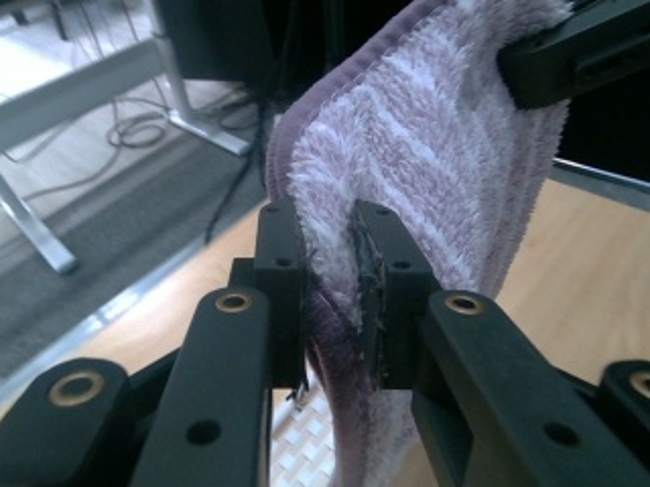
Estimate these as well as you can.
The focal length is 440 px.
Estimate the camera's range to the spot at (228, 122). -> Around 189.5 cm.
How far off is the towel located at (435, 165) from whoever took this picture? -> That's 12.5 cm.
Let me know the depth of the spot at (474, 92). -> Close to 13.8 cm.
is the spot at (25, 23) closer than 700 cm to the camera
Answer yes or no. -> Yes
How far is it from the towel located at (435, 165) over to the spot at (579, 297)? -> roughly 35.7 cm
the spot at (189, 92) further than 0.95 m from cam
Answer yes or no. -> Yes
